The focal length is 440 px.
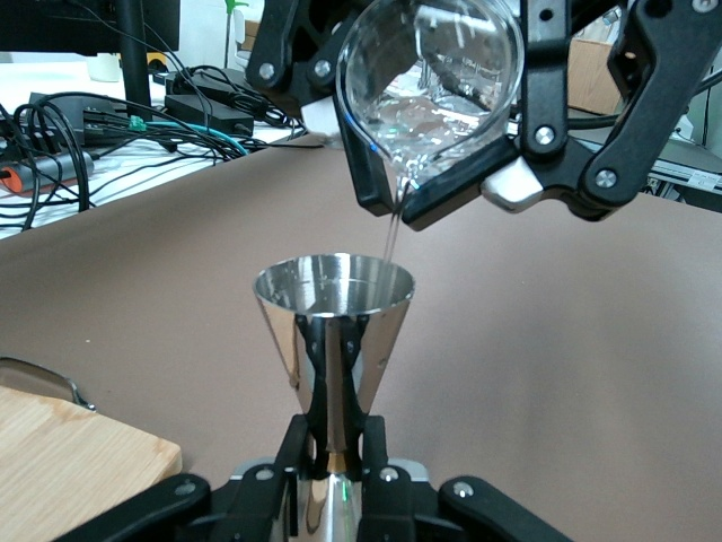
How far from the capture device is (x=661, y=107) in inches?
5.75

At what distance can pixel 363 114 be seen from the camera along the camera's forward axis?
6.66 inches

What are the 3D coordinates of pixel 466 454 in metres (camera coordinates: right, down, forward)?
(0.067, 0.118, 0.286)

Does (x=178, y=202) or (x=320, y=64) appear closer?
(x=320, y=64)

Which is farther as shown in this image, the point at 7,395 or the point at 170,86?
the point at 170,86

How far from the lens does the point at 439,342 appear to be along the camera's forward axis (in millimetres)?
384

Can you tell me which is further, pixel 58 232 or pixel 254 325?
pixel 58 232

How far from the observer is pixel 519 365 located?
0.377 metres

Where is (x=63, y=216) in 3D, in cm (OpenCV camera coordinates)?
(-32.7, -6.5, 47.1)

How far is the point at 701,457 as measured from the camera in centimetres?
32.1

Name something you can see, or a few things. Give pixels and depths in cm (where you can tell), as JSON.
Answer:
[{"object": "small clear glass beaker", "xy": [434, 96]}, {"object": "steel cone-shaped jigger", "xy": [334, 328], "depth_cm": 10.6}]

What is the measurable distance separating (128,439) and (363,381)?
18.1 centimetres

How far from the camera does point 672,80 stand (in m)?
0.145

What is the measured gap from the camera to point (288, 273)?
0.136m

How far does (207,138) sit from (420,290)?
1.598 feet

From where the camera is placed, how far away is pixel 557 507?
263 mm

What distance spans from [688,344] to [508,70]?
44.3 cm

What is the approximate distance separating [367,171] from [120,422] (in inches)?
7.72
